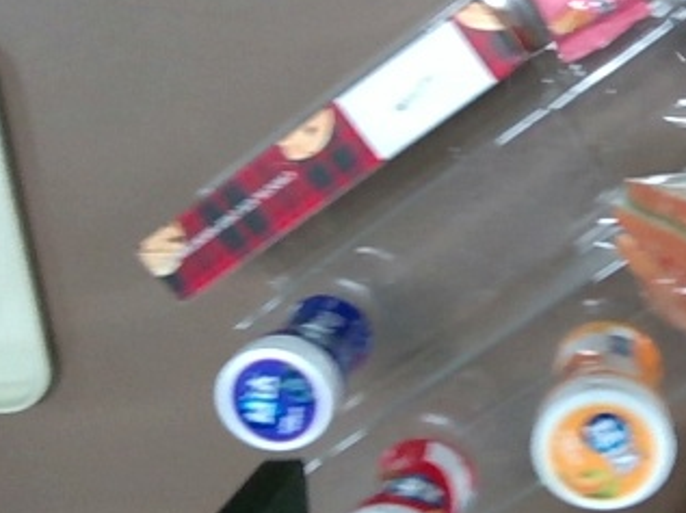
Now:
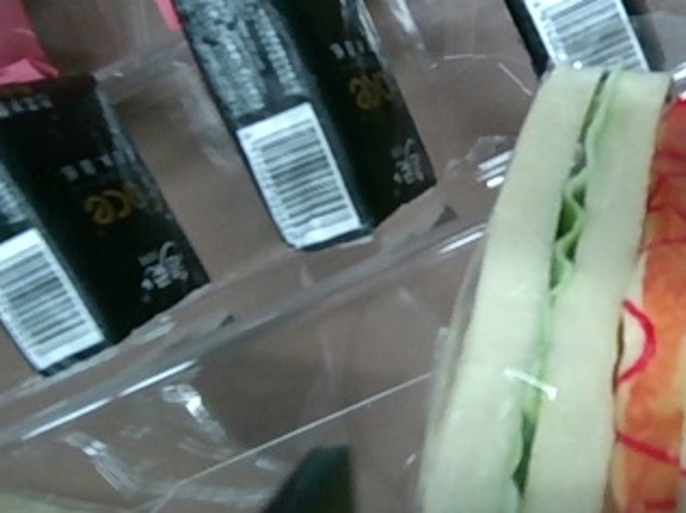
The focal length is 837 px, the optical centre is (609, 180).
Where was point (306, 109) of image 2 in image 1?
out of view
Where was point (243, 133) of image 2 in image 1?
out of view
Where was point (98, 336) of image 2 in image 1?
out of view
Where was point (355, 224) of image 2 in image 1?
out of view
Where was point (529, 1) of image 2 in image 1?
out of view
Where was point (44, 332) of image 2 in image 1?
out of view
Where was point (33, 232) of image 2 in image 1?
out of view
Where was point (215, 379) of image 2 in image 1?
out of view
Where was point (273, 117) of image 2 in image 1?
out of view
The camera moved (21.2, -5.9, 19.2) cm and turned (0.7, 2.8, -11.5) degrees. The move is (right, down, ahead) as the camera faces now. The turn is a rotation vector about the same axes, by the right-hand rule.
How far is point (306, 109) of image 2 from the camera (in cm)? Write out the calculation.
Same point in image 1: out of view, so can't triangulate
Estimated depth ≈ 19.4 cm
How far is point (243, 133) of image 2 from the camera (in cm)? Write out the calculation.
Same point in image 1: out of view, so can't triangulate
Estimated depth ≈ 19.6 cm
